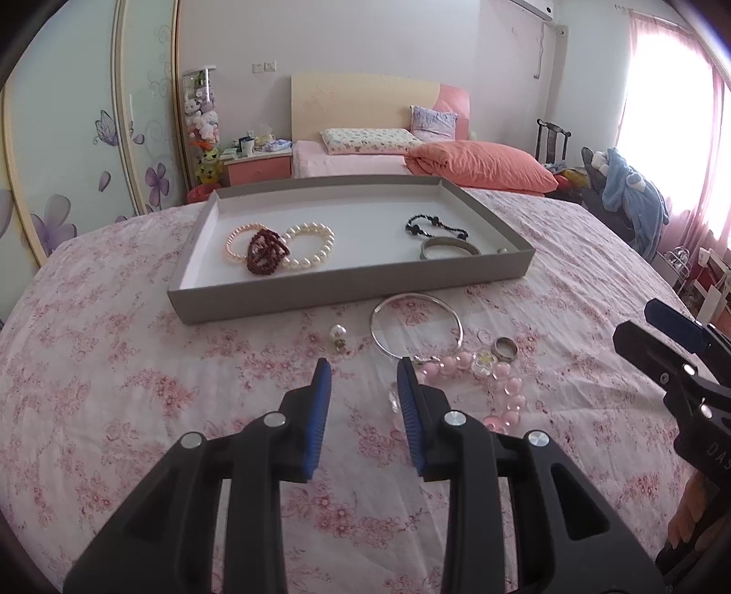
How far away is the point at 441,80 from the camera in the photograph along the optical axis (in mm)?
1792

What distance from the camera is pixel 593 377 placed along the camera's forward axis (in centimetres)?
17.0

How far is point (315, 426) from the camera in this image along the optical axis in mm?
78

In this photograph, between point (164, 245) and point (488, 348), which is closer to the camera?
point (488, 348)

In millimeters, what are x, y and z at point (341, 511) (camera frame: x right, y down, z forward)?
(-11, 107, 110)

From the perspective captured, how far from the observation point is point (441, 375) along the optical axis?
0.573 ft

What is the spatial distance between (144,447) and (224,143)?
2.284 metres

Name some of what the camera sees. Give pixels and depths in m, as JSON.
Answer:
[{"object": "grey cardboard tray", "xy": [347, 293], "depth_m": 0.212}]

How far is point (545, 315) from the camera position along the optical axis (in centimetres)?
22.5

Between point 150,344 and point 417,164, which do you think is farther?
point 417,164

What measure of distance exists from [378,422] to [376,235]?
0.205 meters

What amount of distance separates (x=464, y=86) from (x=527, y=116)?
0.873 meters

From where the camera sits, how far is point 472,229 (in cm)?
32.8

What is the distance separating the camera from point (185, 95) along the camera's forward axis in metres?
1.261

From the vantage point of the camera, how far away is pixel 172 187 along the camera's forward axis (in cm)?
154.0

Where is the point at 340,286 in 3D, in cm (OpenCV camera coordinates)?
(-1.7, -0.9, 20.5)

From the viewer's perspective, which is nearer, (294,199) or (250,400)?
(250,400)

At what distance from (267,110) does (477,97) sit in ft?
6.018
